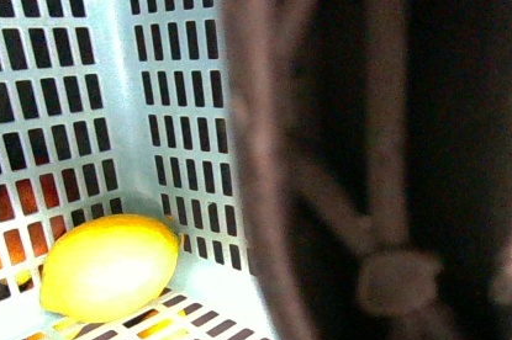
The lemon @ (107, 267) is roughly 79mm across.
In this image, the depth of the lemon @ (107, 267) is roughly 292mm.
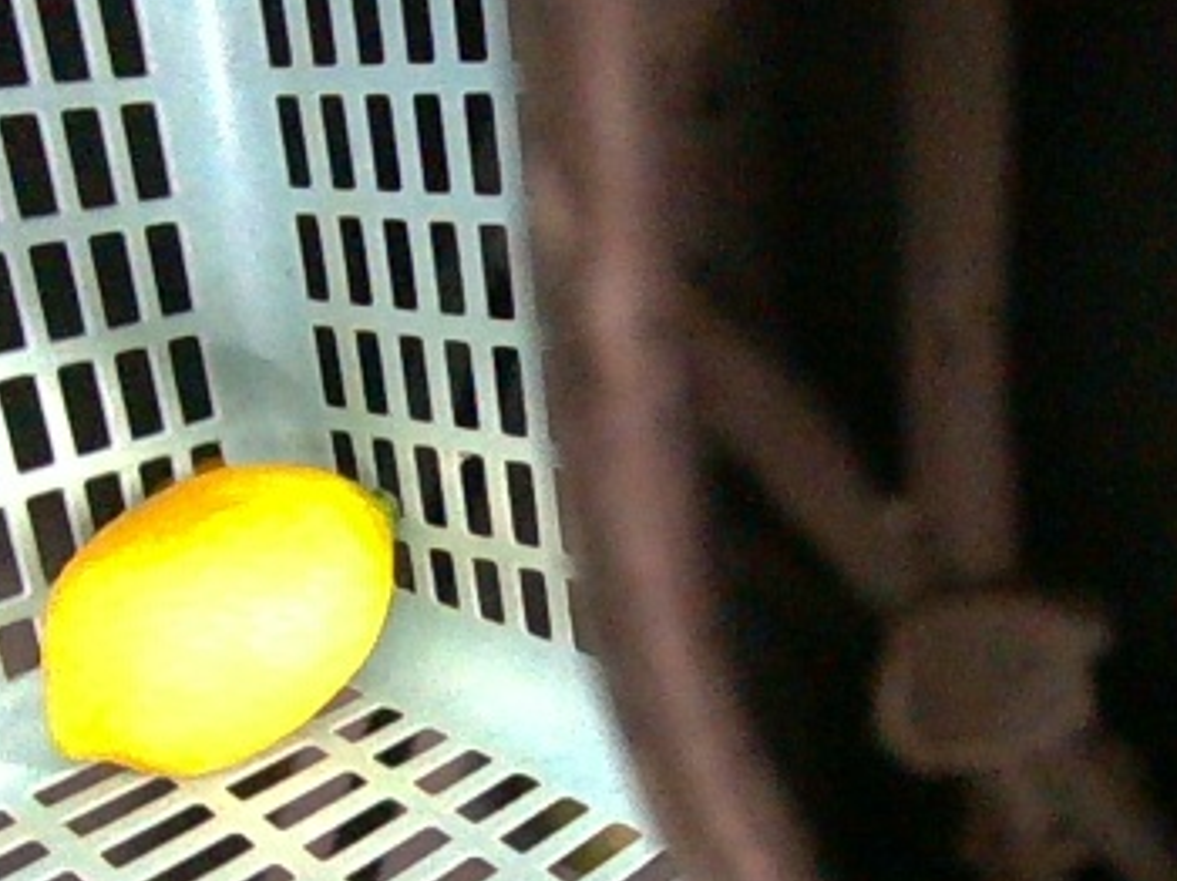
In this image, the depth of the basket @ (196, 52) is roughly 294mm.
